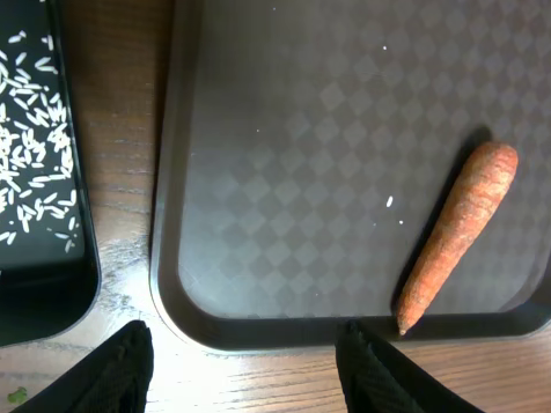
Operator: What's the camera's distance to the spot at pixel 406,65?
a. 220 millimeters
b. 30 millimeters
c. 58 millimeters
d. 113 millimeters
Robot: a
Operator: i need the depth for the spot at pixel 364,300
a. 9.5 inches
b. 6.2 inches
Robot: a
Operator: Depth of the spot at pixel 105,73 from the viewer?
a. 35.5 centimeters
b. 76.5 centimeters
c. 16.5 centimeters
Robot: c
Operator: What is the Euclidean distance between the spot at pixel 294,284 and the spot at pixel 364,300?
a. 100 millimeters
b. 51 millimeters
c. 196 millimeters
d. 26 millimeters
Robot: b
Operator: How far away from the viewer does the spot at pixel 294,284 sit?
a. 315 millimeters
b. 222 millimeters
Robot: b
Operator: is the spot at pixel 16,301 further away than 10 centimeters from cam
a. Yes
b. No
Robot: a
